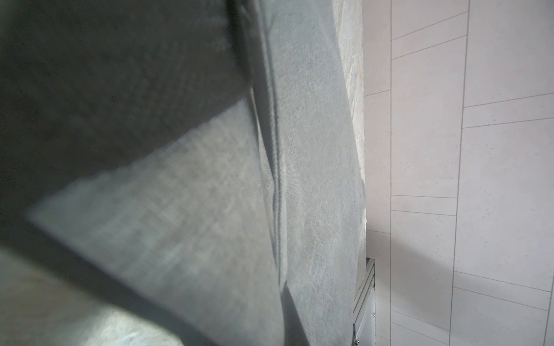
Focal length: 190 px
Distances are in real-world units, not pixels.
The direct distance between the spot at pixel <479, 90> and the spot at pixel <484, 35> works out to 8.7 cm.
From where the picture was taken, the spot at pixel <402, 230> is about 48.8 cm away.
Measured point to point, the spot at pixel <404, 327> and the spot at pixel <478, 240> are 29.6 cm apart.
The distance of the spot at pixel <48, 308> from the spot at pixel <425, 172> is about 57.4 cm.
Of the spot at pixel <48, 308> and the spot at pixel <484, 35>, the lower depth value goes to the spot at pixel <48, 308>.
The z-distance from the camera to the spot at pixel <404, 327> is 52.6 cm.
The spot at pixel <479, 90> has a depth from the camera of 36.6 cm.
